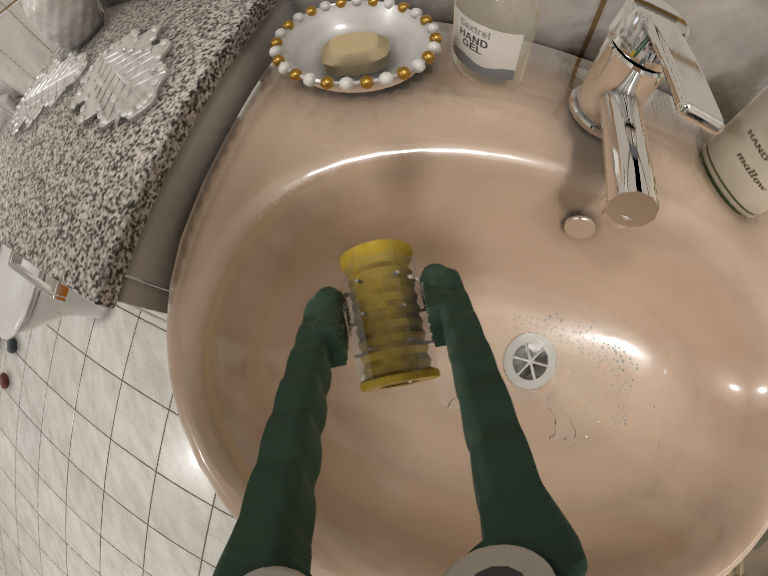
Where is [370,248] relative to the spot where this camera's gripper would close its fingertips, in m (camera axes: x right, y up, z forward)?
(-0.006, 0.024, -0.012)

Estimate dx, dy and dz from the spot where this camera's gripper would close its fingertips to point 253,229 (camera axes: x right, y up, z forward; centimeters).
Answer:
(-9.1, 4.7, 6.9)

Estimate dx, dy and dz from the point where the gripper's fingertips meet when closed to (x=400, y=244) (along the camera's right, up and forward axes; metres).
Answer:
(0.007, 0.026, -0.008)

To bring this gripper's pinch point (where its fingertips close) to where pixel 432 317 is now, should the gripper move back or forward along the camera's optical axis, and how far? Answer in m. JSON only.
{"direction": "back", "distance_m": 0.037}

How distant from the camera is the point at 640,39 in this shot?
0.133 meters

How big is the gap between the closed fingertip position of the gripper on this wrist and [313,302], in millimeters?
34

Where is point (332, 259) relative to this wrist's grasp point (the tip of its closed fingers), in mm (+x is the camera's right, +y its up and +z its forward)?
(-42, 30, 124)

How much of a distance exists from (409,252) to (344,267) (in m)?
0.031

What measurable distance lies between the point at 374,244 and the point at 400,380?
6.0 cm

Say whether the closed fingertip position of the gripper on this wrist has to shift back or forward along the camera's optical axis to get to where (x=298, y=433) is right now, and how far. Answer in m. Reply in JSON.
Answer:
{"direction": "back", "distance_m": 0.087}

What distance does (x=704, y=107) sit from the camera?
0.298 ft

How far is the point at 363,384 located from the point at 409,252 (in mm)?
64

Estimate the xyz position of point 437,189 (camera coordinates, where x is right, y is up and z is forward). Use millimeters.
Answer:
(39, 72, 260)

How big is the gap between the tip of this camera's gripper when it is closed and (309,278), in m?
0.135

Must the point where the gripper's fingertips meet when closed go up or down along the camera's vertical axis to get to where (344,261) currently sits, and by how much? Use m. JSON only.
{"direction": "up", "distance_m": 0.019}

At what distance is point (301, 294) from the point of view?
0.958ft

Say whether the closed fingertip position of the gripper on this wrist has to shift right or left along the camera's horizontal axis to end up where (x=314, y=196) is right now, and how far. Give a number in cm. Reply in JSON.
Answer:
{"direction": "left", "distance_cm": 5.0}

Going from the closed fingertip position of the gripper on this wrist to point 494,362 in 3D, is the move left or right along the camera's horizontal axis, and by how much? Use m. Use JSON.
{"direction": "right", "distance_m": 0.030}

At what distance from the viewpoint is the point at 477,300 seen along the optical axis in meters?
0.334

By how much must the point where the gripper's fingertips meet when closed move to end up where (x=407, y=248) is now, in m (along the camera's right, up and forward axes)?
(0.010, 0.025, -0.005)
